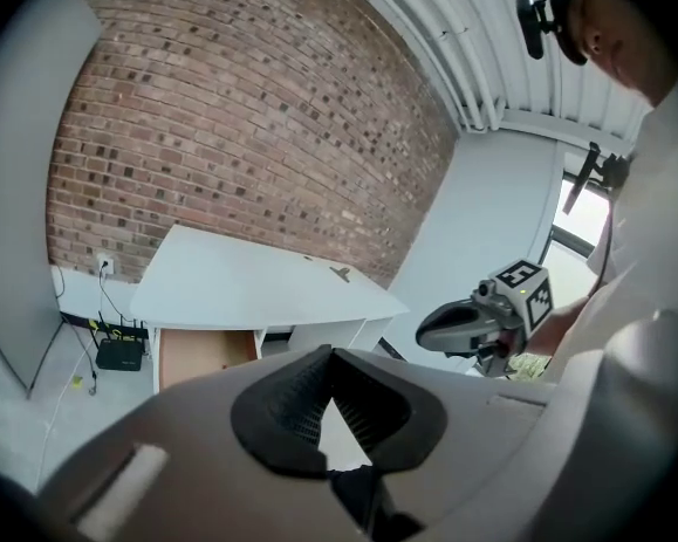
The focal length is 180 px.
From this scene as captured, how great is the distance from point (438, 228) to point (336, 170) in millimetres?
1289

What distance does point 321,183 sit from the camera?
3.200 ft

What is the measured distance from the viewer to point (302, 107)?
690mm

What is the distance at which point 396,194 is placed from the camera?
138.3 centimetres

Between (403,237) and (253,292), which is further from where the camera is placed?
(403,237)

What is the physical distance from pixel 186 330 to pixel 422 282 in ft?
6.247

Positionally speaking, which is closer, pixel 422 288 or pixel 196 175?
pixel 196 175

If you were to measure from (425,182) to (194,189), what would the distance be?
1.823 meters

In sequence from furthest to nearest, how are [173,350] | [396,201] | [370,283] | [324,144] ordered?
[396,201] → [370,283] → [324,144] → [173,350]

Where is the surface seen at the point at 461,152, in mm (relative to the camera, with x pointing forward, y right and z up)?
(1525, 1388, 1294)

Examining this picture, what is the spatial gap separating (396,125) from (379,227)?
811mm

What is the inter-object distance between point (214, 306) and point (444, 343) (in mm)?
472

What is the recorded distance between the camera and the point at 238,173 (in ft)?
2.311

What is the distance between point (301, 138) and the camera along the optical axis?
78.0 centimetres

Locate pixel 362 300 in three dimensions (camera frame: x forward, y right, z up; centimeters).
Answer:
(88.5, 11.8, -14.8)

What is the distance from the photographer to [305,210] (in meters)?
1.006

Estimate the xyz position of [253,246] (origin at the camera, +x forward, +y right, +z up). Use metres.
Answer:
(0.857, -0.445, 0.127)

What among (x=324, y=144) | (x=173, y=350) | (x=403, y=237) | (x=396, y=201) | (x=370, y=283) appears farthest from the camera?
(x=403, y=237)

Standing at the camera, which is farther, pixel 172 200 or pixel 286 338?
pixel 286 338

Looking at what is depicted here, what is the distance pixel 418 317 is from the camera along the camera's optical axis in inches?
68.90

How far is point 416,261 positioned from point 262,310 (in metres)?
1.749

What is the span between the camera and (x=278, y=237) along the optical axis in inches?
39.01

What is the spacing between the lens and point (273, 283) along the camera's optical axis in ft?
2.040
